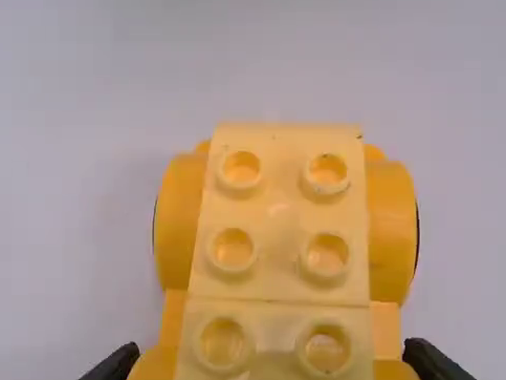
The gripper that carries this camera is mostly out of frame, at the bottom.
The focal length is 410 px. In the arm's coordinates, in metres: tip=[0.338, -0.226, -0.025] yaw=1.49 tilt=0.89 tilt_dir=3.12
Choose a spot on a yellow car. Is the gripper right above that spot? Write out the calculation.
Yellow car: at (280, 222)
Going straight down, the gripper lands at: (274, 363)
Error right in the picture ≈ 0.003 m
Error up in the picture ≈ 0.022 m
Picture right, in the arm's axes = (cos(yaw), sin(yaw)) = (cos(1.49), sin(1.49)) = (0.081, 0.997)
Picture up, in the arm's axes = (-sin(yaw), cos(yaw)) = (-0.997, 0.081)
Move = error right × picture right + error up × picture up = 0.003 × (0.081, 0.997) + 0.022 × (-0.997, 0.081) = (-0.022, 0.005) m
Target = tip + move = (0.338, -0.226) + (-0.022, 0.005) = (0.316, -0.221) m
Length of the move = √((-0.022)² + 0.005²) = 0.023 m
Lined up (within 0.02 m)? 0.023 ≥ 0.02, so no
